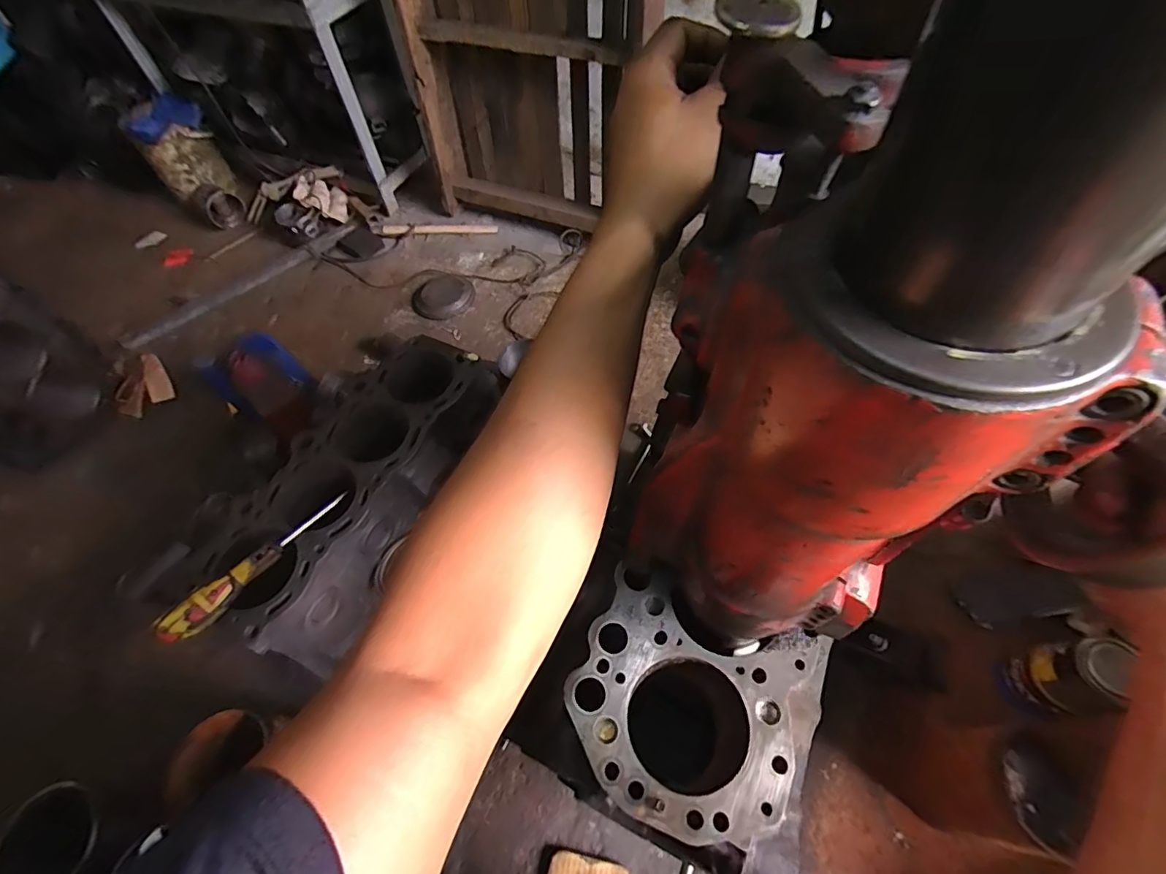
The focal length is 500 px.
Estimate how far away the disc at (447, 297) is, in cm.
110.3
